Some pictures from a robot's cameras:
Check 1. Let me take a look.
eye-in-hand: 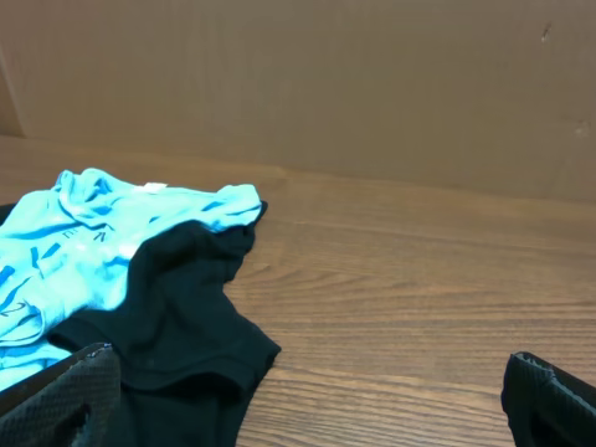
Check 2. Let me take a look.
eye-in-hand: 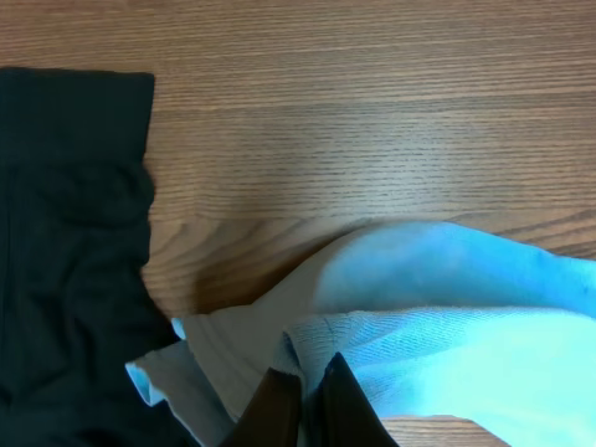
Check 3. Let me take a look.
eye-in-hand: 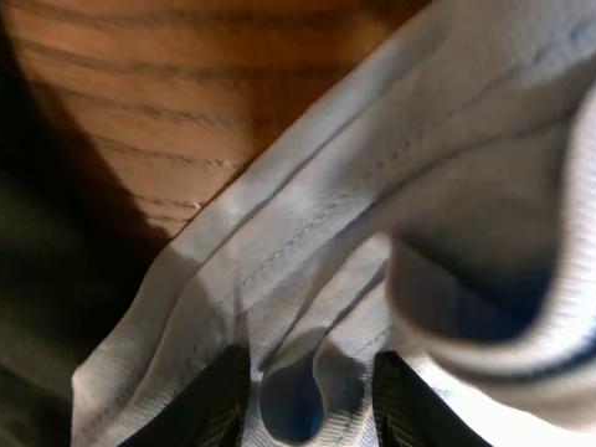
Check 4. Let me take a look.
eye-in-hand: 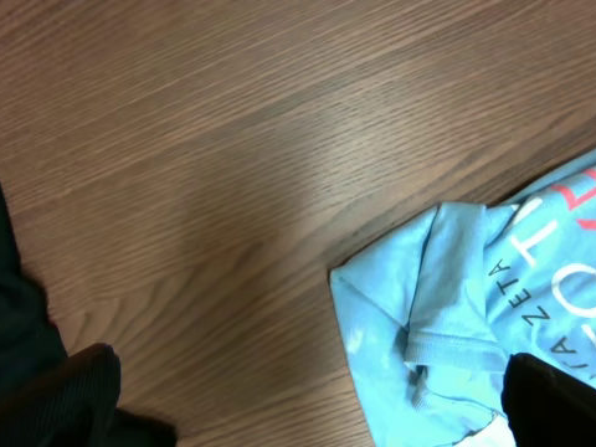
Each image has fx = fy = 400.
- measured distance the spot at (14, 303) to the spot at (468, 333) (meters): 0.330
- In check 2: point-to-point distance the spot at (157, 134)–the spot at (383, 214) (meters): 0.191
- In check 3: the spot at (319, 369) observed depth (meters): 0.092
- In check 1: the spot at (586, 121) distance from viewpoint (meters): 0.539
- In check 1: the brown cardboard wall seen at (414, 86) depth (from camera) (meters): 0.536
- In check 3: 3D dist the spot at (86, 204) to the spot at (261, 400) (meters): 0.057
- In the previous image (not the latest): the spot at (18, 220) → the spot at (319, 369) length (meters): 0.068
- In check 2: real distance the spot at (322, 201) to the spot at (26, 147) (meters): 0.236
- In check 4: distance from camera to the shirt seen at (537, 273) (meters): 0.290
